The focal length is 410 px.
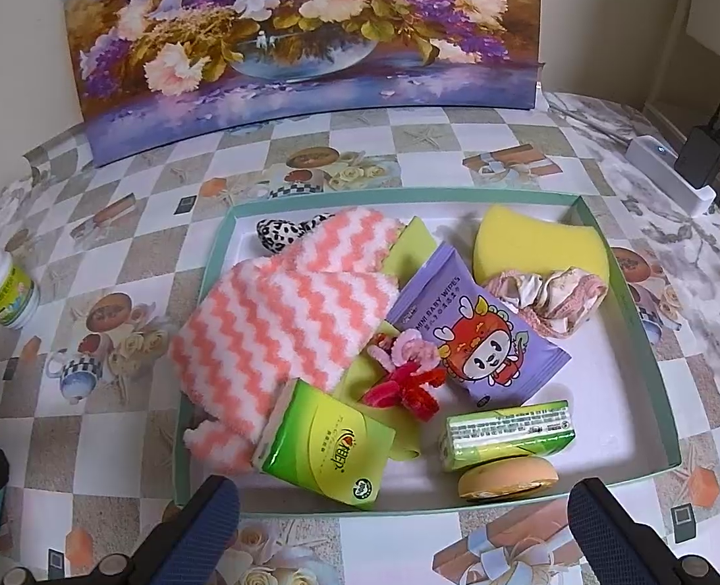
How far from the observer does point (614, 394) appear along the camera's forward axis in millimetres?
222

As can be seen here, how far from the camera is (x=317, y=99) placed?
450mm

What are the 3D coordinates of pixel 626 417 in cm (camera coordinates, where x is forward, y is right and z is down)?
(21.1, 17.2, 7.6)

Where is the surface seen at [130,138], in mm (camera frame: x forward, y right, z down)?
(456, -310, -219)

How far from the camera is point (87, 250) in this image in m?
0.364

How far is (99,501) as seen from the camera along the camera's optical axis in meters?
0.208

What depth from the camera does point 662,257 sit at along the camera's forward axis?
0.297m

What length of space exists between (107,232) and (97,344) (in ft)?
0.496

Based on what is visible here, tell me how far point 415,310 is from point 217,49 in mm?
405

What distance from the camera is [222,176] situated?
15.72 inches

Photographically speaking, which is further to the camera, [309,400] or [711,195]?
[711,195]

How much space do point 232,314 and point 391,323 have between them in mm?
98

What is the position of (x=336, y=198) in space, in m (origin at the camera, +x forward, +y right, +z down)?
(0.315, -0.019, -0.075)

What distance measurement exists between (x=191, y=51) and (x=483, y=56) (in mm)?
348

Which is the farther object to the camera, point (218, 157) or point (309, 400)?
point (218, 157)

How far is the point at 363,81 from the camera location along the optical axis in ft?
1.443

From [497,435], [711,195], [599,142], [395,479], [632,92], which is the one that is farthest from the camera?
[632,92]

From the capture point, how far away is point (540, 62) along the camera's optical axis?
1.573 feet

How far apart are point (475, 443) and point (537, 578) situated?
9.4 cm

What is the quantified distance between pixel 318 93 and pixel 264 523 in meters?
0.445

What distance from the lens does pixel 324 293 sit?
0.716 ft

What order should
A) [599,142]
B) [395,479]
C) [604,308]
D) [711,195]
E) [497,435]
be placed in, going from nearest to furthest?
[497,435] → [395,479] → [604,308] → [711,195] → [599,142]
